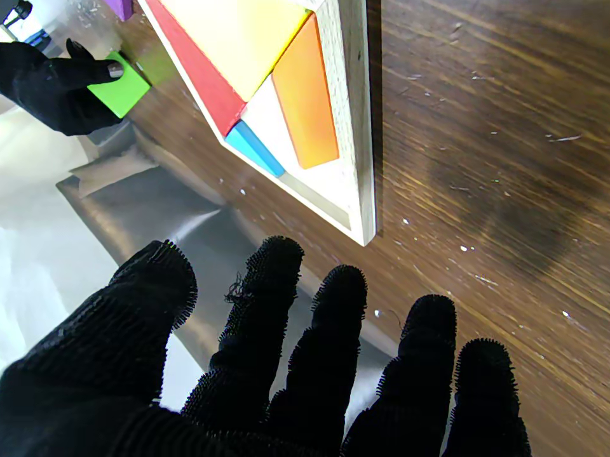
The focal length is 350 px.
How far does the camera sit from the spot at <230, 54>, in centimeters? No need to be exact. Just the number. 17
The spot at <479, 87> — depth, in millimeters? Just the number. 103
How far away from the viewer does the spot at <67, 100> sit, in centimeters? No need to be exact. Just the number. 36
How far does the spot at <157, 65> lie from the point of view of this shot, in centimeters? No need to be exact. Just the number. 33
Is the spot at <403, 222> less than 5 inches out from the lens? No
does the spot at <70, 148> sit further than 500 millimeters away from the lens Yes
